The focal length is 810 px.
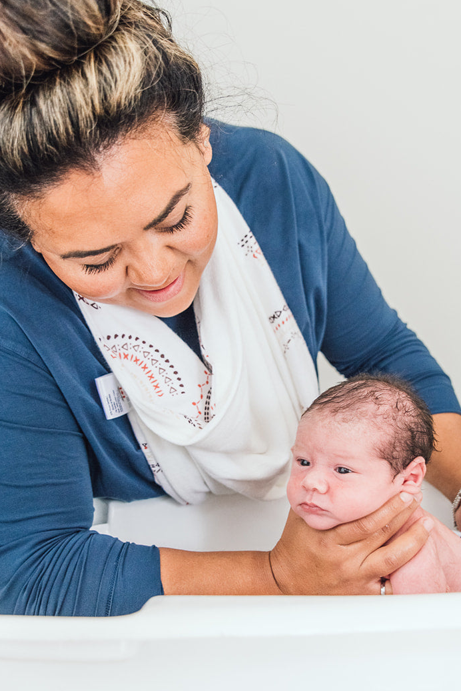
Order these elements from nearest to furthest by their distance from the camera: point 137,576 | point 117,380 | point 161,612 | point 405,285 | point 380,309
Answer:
point 161,612 → point 137,576 → point 117,380 → point 380,309 → point 405,285

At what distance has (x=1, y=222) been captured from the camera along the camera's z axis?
0.78 meters

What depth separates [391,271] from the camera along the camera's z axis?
1.59m

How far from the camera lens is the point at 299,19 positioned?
4.82 ft

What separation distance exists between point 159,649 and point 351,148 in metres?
1.14

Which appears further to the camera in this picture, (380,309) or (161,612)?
(380,309)

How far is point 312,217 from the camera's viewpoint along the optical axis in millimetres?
1063

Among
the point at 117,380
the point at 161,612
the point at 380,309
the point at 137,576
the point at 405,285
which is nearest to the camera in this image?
the point at 161,612

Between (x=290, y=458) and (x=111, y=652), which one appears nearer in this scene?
(x=111, y=652)

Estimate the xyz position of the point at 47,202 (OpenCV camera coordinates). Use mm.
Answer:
(-157, -122, 712)

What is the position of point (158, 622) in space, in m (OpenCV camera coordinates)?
(-0.05, 0.20, 0.57)

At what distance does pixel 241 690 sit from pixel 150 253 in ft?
1.25

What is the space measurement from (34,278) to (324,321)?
0.43 meters

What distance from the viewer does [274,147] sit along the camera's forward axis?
105cm

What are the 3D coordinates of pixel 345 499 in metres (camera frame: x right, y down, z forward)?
(0.12, 0.16, 0.81)

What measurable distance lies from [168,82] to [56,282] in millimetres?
271

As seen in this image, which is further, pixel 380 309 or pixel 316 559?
pixel 380 309

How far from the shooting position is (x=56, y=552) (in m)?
0.80

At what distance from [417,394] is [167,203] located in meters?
0.41

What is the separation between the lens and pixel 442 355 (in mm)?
1631

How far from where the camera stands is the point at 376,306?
114 cm

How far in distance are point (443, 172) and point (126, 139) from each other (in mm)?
1041

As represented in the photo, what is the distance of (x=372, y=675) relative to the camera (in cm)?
59
